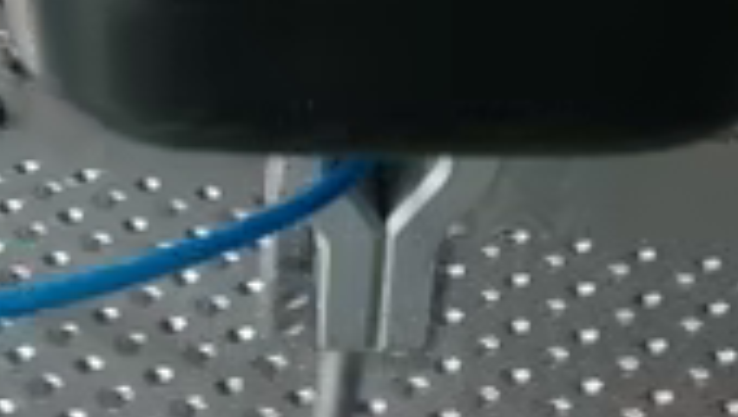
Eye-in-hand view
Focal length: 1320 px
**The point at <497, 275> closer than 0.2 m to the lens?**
no

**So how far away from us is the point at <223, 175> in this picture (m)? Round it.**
0.43 m

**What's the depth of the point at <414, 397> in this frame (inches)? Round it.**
15 in

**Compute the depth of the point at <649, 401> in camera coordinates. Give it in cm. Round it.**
38 cm

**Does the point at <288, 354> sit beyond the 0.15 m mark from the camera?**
yes

